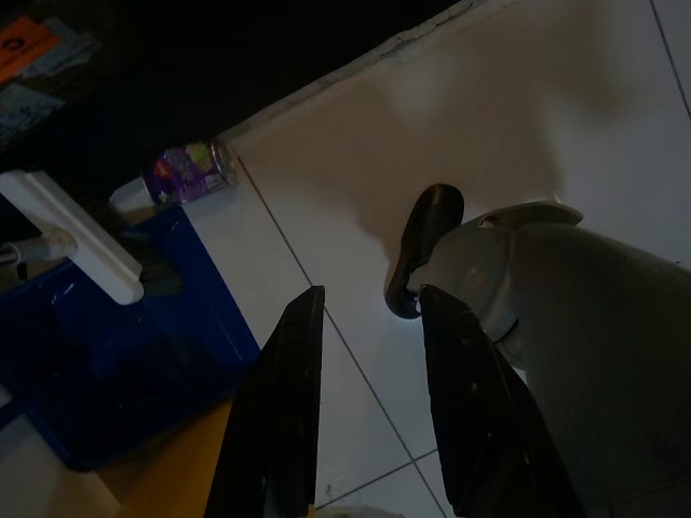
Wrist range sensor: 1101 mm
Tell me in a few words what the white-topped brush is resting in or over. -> The blue dustpan-like container
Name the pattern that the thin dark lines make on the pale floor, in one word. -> Grid
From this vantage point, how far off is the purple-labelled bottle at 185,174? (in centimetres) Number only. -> 52.7
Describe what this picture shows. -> A dim view past two dark gripper fingers shows a pale tiled floor with a grey object that has a dark curved part, a blue container with a white-topped brush, and a small bottle with a purple label.
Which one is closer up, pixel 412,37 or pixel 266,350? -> pixel 266,350
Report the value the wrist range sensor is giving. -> The wrist range sensor reads 1101 mm.
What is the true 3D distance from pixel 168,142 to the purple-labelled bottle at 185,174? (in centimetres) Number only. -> 7.0
